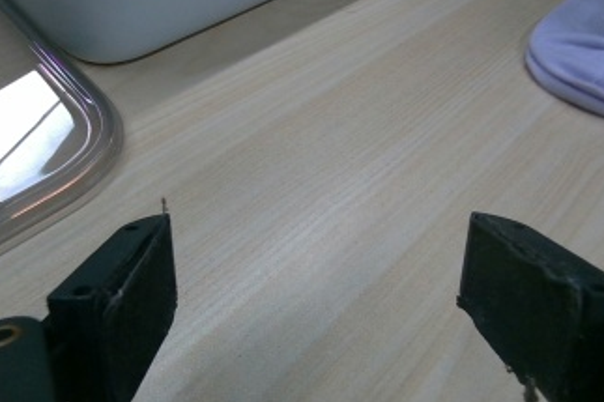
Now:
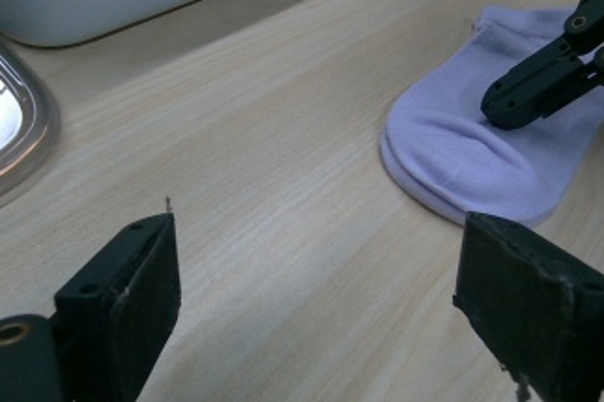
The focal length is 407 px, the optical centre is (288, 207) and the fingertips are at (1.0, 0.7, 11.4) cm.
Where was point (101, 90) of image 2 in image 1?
[159, 101]
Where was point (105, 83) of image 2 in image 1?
[162, 94]
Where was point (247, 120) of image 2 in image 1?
[295, 124]
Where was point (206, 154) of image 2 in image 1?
[258, 158]
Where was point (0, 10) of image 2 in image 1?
[67, 31]
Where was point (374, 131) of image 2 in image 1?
[420, 131]
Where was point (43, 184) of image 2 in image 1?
[111, 190]
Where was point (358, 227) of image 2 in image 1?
[407, 225]
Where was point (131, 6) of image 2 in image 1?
[184, 21]
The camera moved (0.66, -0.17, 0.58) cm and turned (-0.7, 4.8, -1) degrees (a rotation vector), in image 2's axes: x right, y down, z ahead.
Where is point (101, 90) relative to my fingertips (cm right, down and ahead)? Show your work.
Same point in image 1: (159, 101)
Lens distortion: small
With the camera's turn undone = (159, 101) rotated by (0.7, -4.8, 1) degrees = (122, 90)
Parallax in x = 122 - 101 = 21 px
Pixels from centre = 122 - 288 = -166 px
Depth = (focal length * move right - pixels from centre * move ahead) / parallax = (407 * 0.66 - (-166) * 0.58) / 21 = (268.62 - (-96.28)) / 21 = 364.9 / 21 = 17.4 cm
Right of the camera = (x - centre x) * depth / focal length = (101 - 288) * 17.4 / 407 = -8.0 cm
Down from the camera = (y - centre y) * depth / focal length = (90 - 207) * 17.4 / 407 = -5.0 cm
Offset = (right, down, depth) - fingertips = (-8.0, -5.0, 17.4) - (1.0, 0.7, 11.4) = (-9.0, -5.7, 6.0) cm
Would the fingertips close on that exact spot? no
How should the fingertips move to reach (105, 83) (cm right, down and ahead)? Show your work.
Same point in image 1: (162, 94)
Lens distortion: small, but the point shifts too little to triangulate reliably
Depth ~ 17.6 cm
Right of the camera = (x - centre x) * depth / focal length = (105 - 288) * 17.6 / 407 = -7.9 cm
Down from the camera = (y - centre y) * depth / focal length = (83 - 207) * 17.6 / 407 = -5.4 cm
Offset = (right, down, depth) - fingertips = (-7.9, -5.4, 17.6) - (1.0, 0.7, 11.4) = (-8.9, -6.1, 6.2) cm
Would the fingertips close on that exact spot? no
